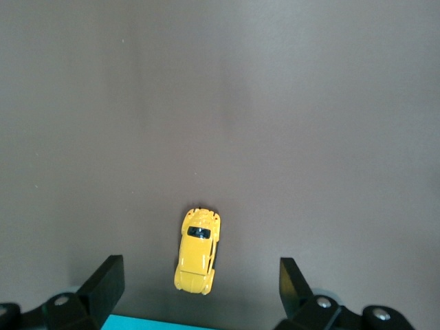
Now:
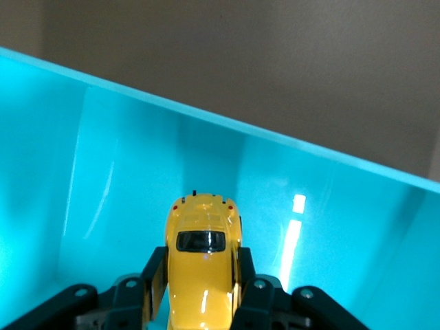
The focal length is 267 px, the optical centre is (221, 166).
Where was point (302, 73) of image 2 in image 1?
[236, 293]
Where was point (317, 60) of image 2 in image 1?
[243, 285]
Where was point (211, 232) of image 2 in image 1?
moved
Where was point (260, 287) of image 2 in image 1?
on the gripper
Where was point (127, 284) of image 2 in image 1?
on the gripper
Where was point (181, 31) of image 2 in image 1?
[158, 280]
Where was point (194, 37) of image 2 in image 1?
[167, 282]
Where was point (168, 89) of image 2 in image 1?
[157, 312]
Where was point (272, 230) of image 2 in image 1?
out of view
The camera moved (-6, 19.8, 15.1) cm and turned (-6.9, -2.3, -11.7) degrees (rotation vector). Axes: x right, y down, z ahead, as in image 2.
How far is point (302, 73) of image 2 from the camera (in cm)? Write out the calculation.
Same point in image 1: (236, 293)
Lens distortion: small
Corrected for the turn = (236, 293) rotated by (6.9, 2.3, 11.7) degrees = (224, 257)
Parallax in y = 257 - 73 = 184 px
Pixels from centre = 257 - 166 = 91 px
Depth = (focal length * move down - pixels from centre * move ahead) / parallax = (267 * 19.8 - 91 * 15.1) / 184 = (5286.6 - 1374.1) / 184 = 3912.5 / 184 = 21.3 cm
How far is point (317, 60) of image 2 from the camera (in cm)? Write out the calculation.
Same point in image 1: (243, 285)
Lens distortion: small
Corrected for the turn = (243, 285) rotated by (6.9, 2.3, 11.7) degrees = (232, 252)
Parallax in y = 252 - 60 = 192 px
Pixels from centre = 252 - 166 = 86 px
Depth = (focal length * move down - pixels from centre * move ahead) / parallax = (267 * 19.8 - 86 * 15.1) / 192 = (5286.6 - 1298.6) / 192 = 3988 / 192 = 20.8 cm
